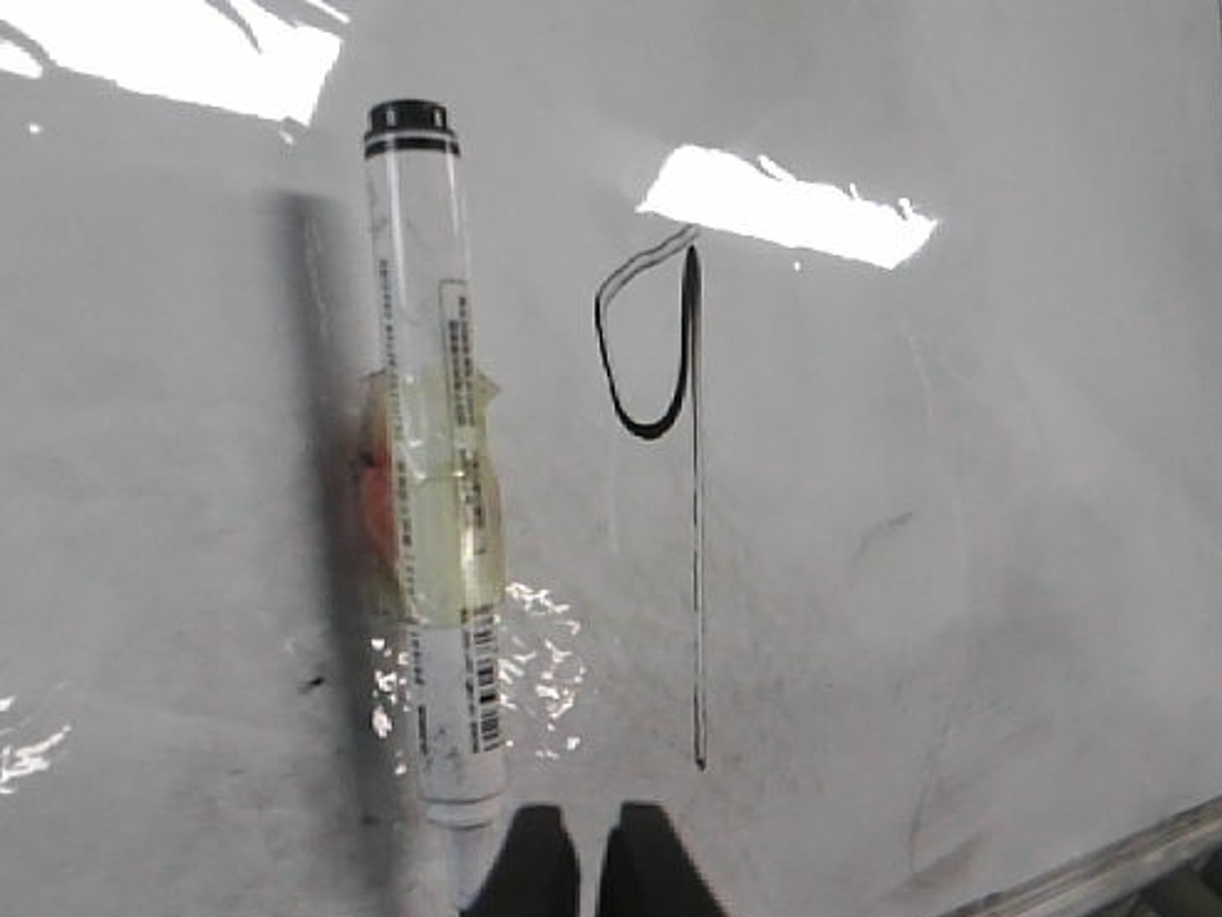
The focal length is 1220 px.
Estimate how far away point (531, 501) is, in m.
0.241
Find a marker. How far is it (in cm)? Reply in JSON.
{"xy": [442, 477], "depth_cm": 19.3}
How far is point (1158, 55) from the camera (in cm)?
53.5
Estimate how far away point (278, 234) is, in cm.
20.3
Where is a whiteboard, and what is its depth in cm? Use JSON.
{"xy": [125, 873], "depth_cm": 17.8}
